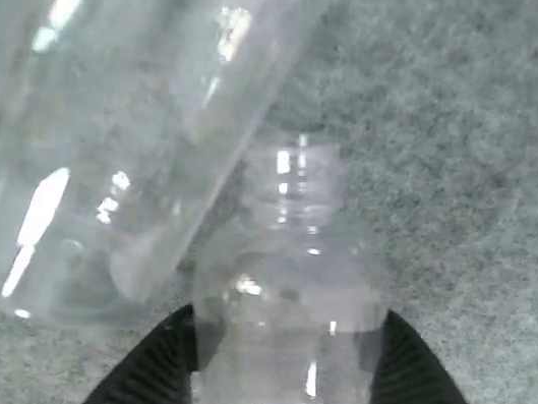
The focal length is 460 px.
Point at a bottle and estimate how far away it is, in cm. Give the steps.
Position in the image: (290, 306)
Edge pixels: (195, 309), (385, 309)
Span in pixels = 385 - 195 = 190 px
Real span ~ 4.8 cm
Depth = focal length * real span / span in pixels = 460 * 4.8 / 190 = 11.6 cm
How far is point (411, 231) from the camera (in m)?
0.119
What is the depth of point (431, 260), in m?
0.122
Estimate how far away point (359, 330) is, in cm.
11.4
